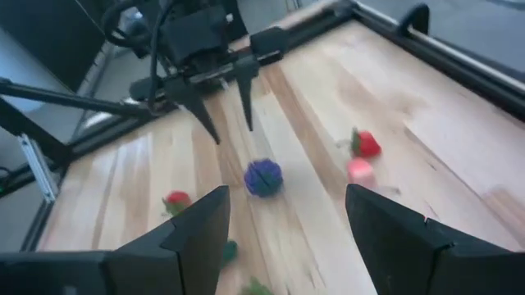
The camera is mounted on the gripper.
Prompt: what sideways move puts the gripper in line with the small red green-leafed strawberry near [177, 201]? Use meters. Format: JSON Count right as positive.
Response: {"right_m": -0.132}

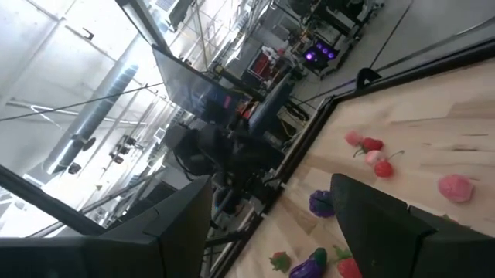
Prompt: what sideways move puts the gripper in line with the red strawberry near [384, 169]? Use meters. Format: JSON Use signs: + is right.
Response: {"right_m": 0.190}

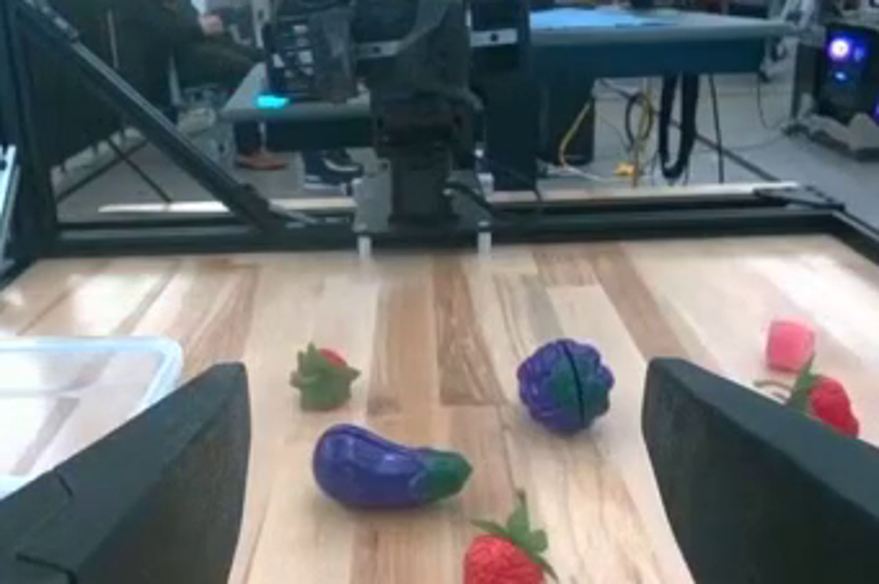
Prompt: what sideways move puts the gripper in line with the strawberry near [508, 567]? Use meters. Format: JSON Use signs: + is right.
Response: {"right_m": 0.041}

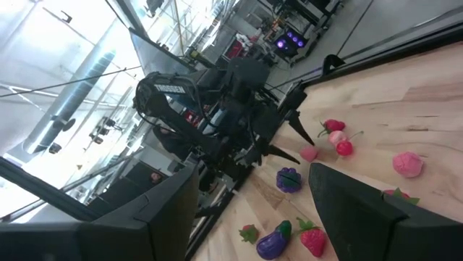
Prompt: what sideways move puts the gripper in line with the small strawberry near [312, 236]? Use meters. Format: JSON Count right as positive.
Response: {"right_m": 0.096}

